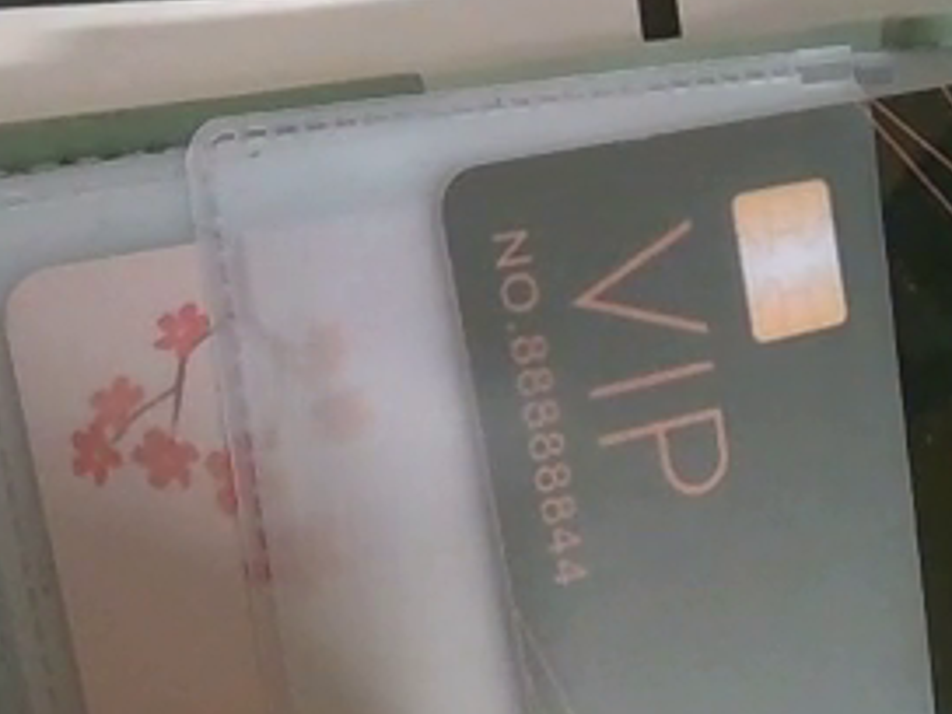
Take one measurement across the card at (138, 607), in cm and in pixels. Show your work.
Actual size ≈ 1.1 cm
Endpoints: (67, 622), (245, 587)
Apparent size = sqrt((245 - 67)^2 + (622 - 587)^2) = 181 px
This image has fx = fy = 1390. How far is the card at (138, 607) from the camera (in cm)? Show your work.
Depth = focal length * actual size / apparent size = 1390 * 1.1 / 181 = 8.4 cm
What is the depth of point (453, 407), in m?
0.092
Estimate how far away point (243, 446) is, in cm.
8.7
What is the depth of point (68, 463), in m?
0.084
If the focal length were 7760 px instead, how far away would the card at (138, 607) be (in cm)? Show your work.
Depth = focal length * actual size / apparent size = 7760 * 1.1 / 181 = 47.2 cm
